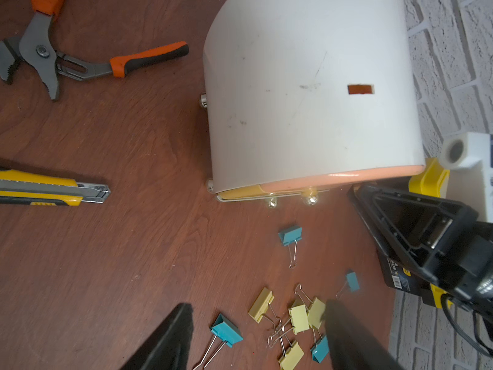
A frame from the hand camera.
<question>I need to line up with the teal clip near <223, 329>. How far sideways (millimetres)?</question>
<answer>59 mm to the left</answer>
